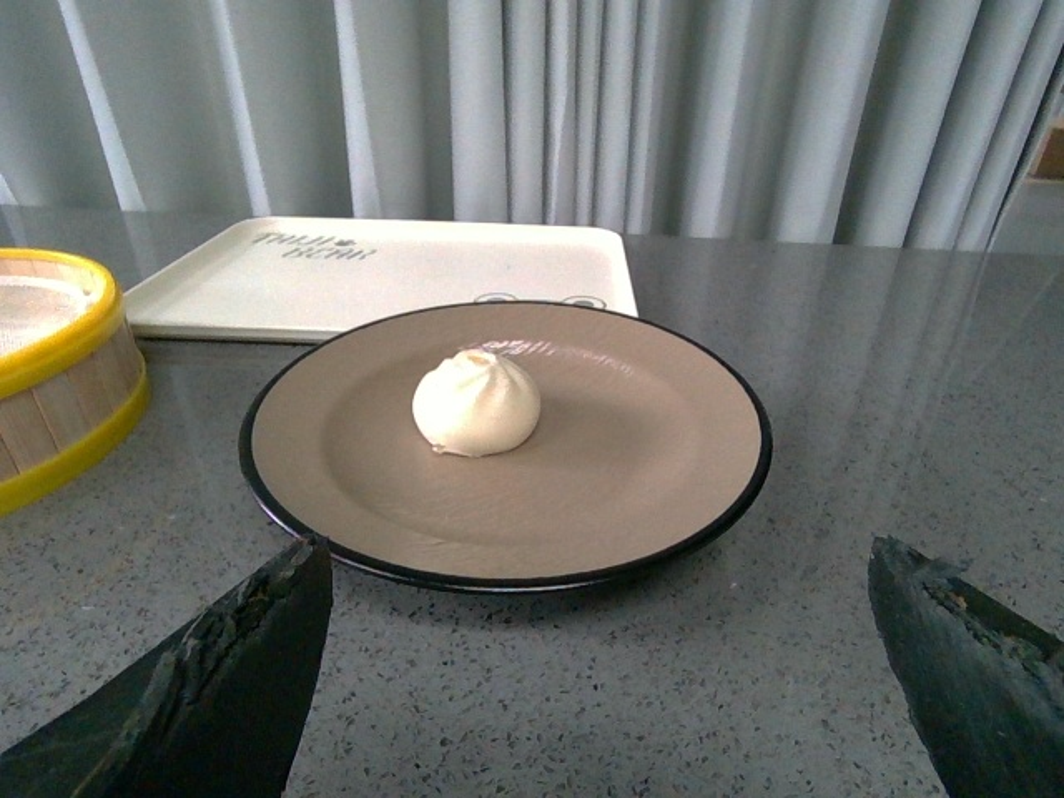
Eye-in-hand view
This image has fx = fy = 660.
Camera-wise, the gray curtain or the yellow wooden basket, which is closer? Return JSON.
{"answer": "yellow wooden basket"}
